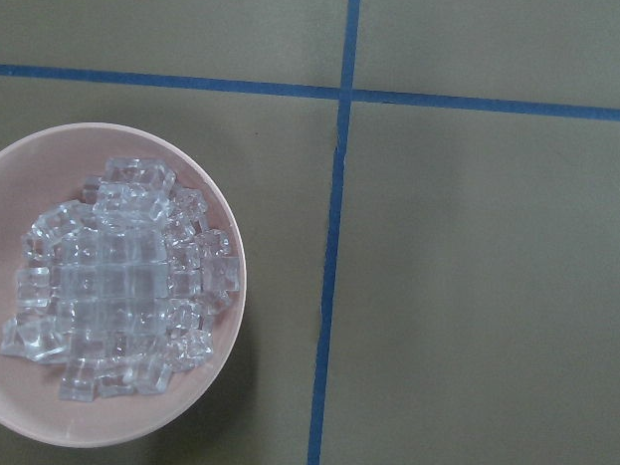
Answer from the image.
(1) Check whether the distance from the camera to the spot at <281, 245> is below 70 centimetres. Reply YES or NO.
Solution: YES.
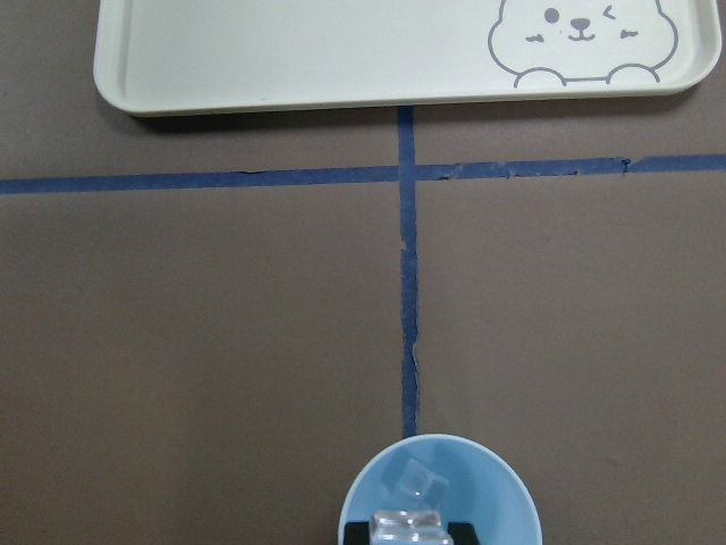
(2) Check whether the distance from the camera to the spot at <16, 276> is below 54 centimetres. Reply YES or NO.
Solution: YES.
